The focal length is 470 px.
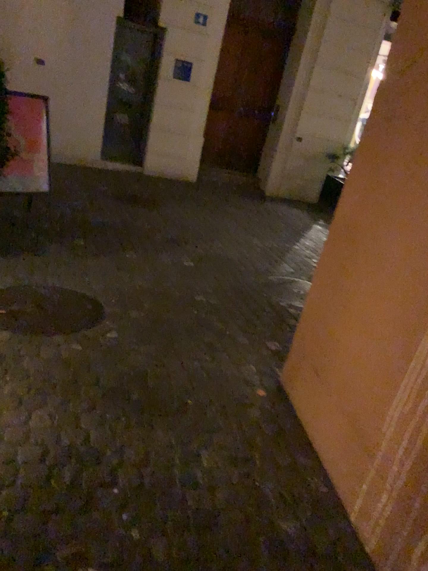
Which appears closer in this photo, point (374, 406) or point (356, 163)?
point (374, 406)

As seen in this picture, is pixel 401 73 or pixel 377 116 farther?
pixel 377 116

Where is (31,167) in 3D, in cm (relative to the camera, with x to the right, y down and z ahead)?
(-156, -96, 408)

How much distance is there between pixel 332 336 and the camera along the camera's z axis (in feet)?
6.90

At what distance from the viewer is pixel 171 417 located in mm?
2123

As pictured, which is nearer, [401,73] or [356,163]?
[401,73]

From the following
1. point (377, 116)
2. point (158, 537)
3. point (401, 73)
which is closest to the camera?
point (158, 537)

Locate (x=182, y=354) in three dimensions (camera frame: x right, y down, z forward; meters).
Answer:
(-0.17, 0.42, 2.65)

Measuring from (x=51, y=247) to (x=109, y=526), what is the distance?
8.95 ft

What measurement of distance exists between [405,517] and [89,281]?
2.49 metres

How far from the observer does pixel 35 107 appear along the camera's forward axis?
11.3 ft

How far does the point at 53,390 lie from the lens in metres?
2.11

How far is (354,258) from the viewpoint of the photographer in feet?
6.59

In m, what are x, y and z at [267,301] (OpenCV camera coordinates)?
(0.42, 0.17, 3.69)

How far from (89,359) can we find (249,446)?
917 millimetres

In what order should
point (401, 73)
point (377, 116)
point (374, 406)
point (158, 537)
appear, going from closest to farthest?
point (158, 537), point (374, 406), point (401, 73), point (377, 116)

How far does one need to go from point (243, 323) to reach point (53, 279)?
1339mm

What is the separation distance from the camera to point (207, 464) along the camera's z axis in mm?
1902

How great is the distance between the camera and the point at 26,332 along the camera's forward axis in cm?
253

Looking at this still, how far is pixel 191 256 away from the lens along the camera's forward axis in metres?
4.37

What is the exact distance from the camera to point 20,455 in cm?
174

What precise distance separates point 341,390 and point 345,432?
0.17 m

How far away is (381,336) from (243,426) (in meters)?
0.79
